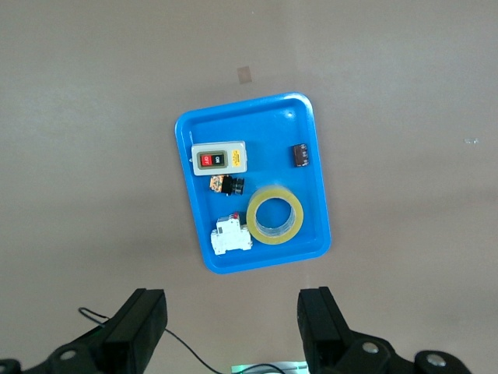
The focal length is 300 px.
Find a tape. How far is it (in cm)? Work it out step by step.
Pixel: (275, 216)
Edges: (275, 185), (275, 244)
Size in pixels = 244 - 185 = 59 px
True size: about 11.7 cm
Distance from the camera = focal length * true size / size in pixels = 300 * 11.7 / 59 = 59.5 cm
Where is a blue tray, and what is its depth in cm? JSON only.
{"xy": [268, 125], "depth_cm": 59.6}
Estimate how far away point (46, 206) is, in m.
0.62
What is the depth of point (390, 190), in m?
0.63
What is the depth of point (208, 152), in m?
0.55
